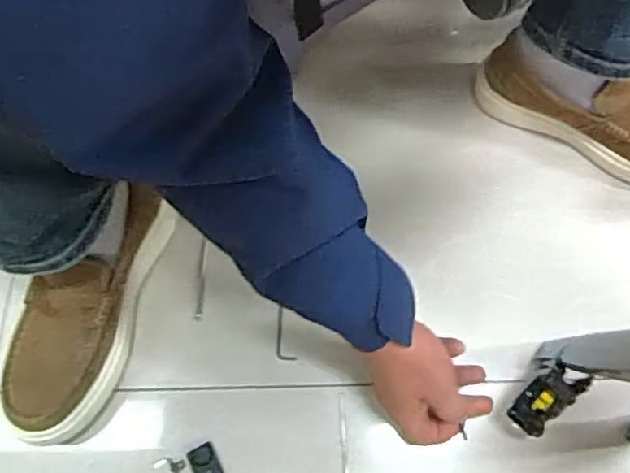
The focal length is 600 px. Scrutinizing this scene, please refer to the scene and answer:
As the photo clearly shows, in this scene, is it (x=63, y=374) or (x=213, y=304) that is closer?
(x=63, y=374)

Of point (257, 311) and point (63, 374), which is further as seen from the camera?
point (257, 311)

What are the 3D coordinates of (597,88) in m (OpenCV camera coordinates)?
(0.286, -0.150, 0.578)

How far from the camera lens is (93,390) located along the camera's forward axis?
1.961 feet

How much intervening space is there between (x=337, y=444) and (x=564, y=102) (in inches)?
16.32

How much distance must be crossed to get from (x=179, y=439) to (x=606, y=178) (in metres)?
0.53

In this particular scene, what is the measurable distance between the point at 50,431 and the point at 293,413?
21.6 centimetres

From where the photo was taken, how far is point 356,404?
608 millimetres

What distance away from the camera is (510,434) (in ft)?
1.94

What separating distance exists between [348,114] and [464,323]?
26.5 cm

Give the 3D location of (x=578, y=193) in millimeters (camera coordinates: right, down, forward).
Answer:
(297, -50, 655)

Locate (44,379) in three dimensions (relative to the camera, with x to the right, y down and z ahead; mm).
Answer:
(-236, 123, 570)

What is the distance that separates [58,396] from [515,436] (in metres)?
0.42

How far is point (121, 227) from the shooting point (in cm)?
58.8

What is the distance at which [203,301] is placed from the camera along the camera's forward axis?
25.57 inches

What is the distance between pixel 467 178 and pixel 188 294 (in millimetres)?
330

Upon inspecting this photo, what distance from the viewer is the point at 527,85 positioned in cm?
61.8

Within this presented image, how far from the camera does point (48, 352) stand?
57.3 centimetres

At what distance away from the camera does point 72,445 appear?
61.9cm

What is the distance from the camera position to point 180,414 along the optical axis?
2.009 feet

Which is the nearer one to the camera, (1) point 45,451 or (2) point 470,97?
(1) point 45,451
